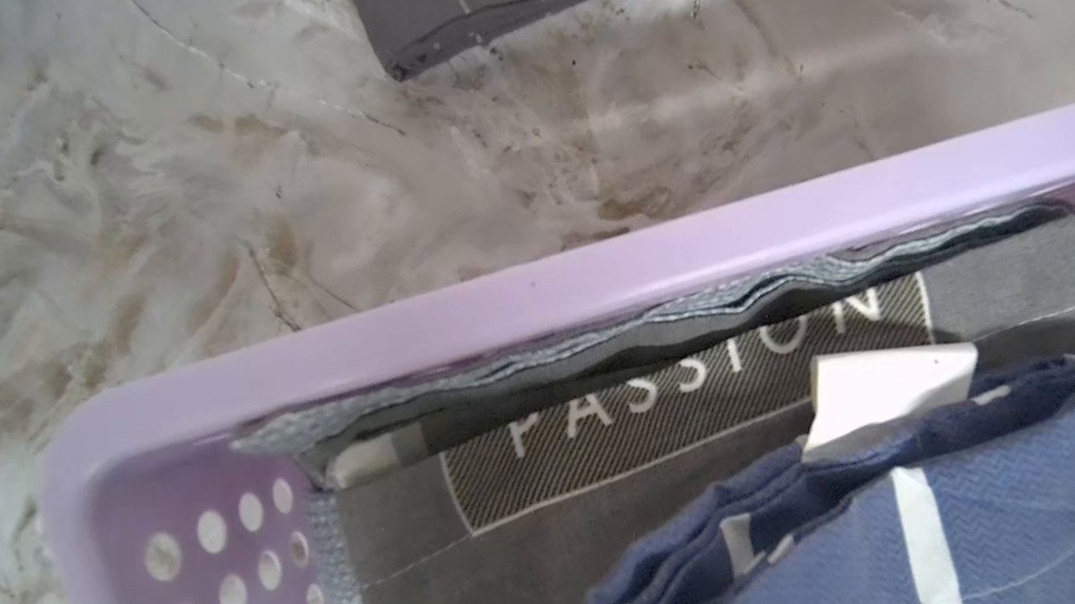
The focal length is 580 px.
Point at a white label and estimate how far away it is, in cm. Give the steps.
Pixel: (892, 397)
Edge pixels: (871, 351), (896, 420)
Span in pixels = sqrt((896 - 871)^2 + (420 - 351)^2) = 73 px
True span: about 1.4 cm
Depth = focal length * true span / span in pixels = 580 * 1.4 / 73 = 11.1 cm
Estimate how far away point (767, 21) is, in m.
0.182
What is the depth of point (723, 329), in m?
0.131
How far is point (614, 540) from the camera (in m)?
0.127
